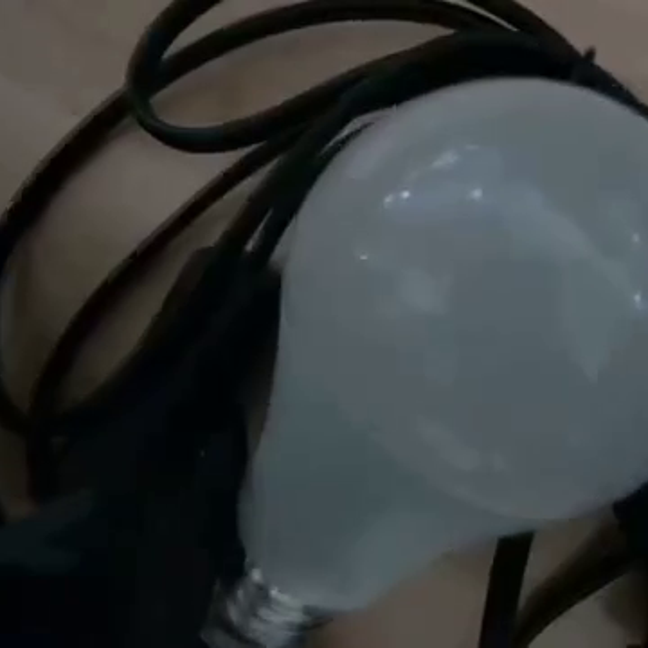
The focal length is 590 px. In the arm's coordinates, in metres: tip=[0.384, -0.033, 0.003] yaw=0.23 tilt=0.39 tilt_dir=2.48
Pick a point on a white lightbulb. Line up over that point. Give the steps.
White lightbulb: at (494, 324)
Where the gripper would land: (436, 414)
Gap right in the picture ≈ 0.013 m
Gap up in the picture ≈ 0.021 m
Picture right, in the arm's axes = (cos(yaw), sin(yaw)) = (cos(0.23), sin(0.23)) = (0.974, 0.228)
Picture up, in the arm's axes = (-sin(yaw), cos(yaw)) = (-0.228, 0.974)
Move = gap right × picture right + gap up × picture up = 0.013 × (0.974, 0.228) + 0.021 × (-0.228, 0.974) = (0.008, 0.023) m
New position = tip + move = (0.384, -0.033) + (0.008, 0.023) = (0.392, -0.010) m
Length of the move = √(0.008² + 0.023²) = 0.024 m
Lined up before moving (within 0.02 m)? 0.024 ≥ 0.02, so no
